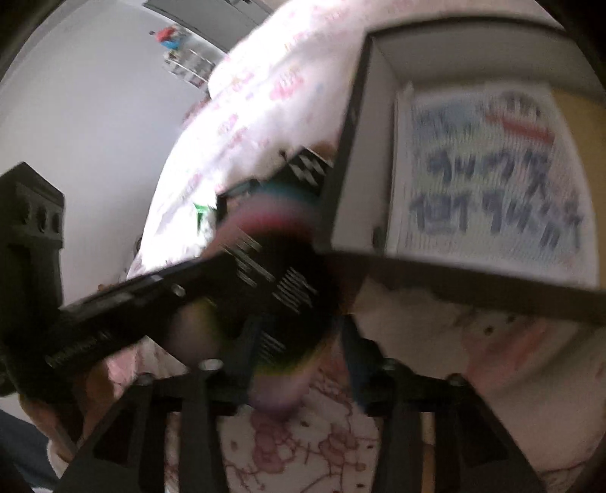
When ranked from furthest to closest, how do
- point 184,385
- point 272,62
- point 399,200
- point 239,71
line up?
point 239,71, point 272,62, point 399,200, point 184,385

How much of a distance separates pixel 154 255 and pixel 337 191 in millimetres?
632

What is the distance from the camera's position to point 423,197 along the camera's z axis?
163 millimetres

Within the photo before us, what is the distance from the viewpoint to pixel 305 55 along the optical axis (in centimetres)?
39.8

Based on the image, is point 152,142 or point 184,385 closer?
point 184,385

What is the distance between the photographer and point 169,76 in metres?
1.463

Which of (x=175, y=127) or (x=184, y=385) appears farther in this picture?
(x=175, y=127)

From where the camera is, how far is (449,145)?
0.152m

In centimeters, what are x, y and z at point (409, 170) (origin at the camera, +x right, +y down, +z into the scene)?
(9.5, -7.3, 17.5)

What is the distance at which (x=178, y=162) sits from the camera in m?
0.608

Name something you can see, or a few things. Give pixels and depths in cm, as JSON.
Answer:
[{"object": "open box", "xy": [379, 125], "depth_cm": 17.6}]

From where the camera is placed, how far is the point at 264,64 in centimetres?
54.7

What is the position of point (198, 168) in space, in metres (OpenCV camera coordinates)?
(-0.272, -0.235, 0.554)

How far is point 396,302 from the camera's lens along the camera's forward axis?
171 mm

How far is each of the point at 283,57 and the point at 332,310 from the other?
0.681 meters

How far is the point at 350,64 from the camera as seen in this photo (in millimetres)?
300

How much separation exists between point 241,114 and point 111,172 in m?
1.746

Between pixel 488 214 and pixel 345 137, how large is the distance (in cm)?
12.0
